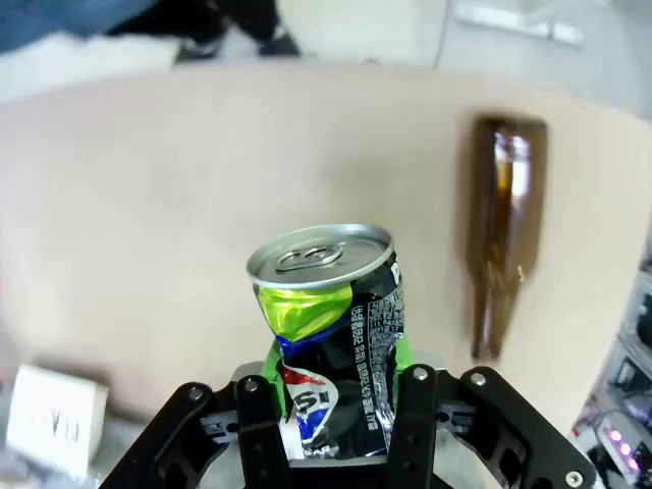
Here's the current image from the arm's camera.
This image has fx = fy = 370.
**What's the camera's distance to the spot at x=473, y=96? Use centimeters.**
As far as I can tell, the spot at x=473, y=96 is 23.8cm from the camera.

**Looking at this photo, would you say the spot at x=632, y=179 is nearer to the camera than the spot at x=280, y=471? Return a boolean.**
False

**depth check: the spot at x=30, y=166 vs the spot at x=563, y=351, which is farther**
Comparing how far the spot at x=30, y=166 and the spot at x=563, y=351 are from the camera, the farther is the spot at x=563, y=351.

